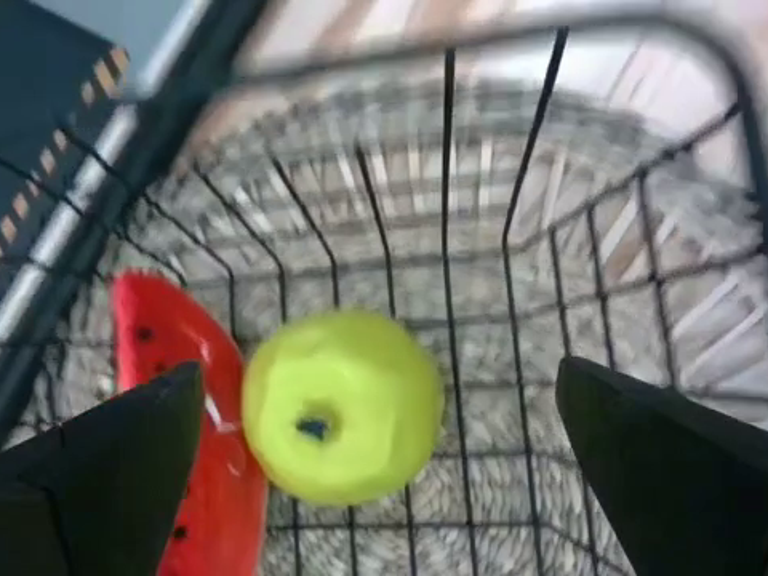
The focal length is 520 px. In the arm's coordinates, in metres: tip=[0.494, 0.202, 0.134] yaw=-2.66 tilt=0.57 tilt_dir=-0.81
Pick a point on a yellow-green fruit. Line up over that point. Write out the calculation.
Yellow-green fruit: pixel (344, 397)
Spot straight below the gripper: (398, 387)
Offset right in the image ≈ -0.018 m
Offset up in the image ≈ -0.003 m
Image right, in the arm's axes = (cos(yaw), sin(yaw)) = (cos(-2.66), sin(-2.66)) = (-0.886, -0.463)
Image up, in the arm's axes = (-sin(yaw), cos(yaw)) = (0.463, -0.886)
Move = offset right * image right + offset up * image up = -0.018 * (-0.886, -0.463) + (-0.003) * (0.463, -0.886) = (0.015, 0.011) m
New position = tip + move = (0.494, 0.202) + (0.015, 0.011) = (0.509, 0.213) m
Distance to move = sqrt(0.015^2 + 0.011^2) = 0.019 m
Lined up already (within 0.02 m)? 0.019 < 0.02, so yes
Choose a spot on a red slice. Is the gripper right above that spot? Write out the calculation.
Red slice: pixel (170, 335)
Spot straight below the gripper: (398, 387)
Offset right in the image ≈ -0.087 m
Offset up in the image ≈ 0.019 m
Image right, in the arm's axes = (cos(yaw), sin(yaw)) = (cos(-2.66), sin(-2.66)) = (-0.886, -0.463)
Image up, in the arm's axes = (-sin(yaw), cos(yaw)) = (0.463, -0.886)
Move = offset right * image right + offset up * image up = -0.087 * (-0.886, -0.463) + 0.019 * (0.463, -0.886) = (0.086, 0.023) m
New position = tip + move = (0.494, 0.202) + (0.086, 0.023) = (0.580, 0.225) m
Distance to move = sqrt(0.086^2 + 0.023^2) = 0.089 m
Lined up (within 0.02 m)? 0.089 >= 0.02, so no
